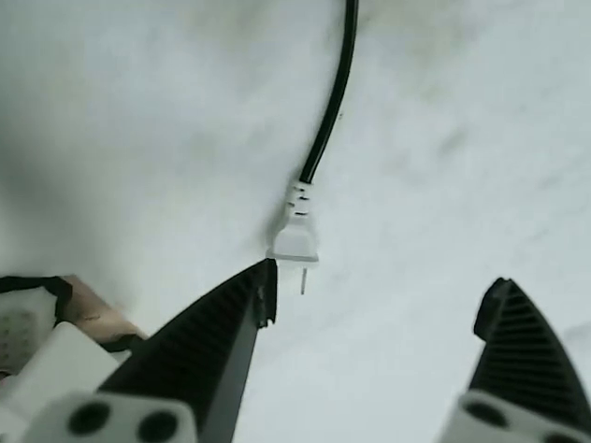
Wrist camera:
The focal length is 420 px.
Question: I'd like to know the distance between point (538, 379) and the plug @ (296, 237). Report lengths in centimeters.
Answer: 12.5

Question: I'd like to know the distance between point (321, 86) and point (576, 307). Report lengths in centimeters.
Answer: 16.8

Question: I'd like to know the distance between point (460, 312) and point (327, 335). Report lengths in centimeters.
Answer: 6.9

Question: I'd like to know the distance between point (21, 412) and point (173, 81). Report lengths in centimeters.
Answer: 13.8

Question: What's the range from the camera to the plug @ (296, 237) (centimeters)?
Answer: 19.9

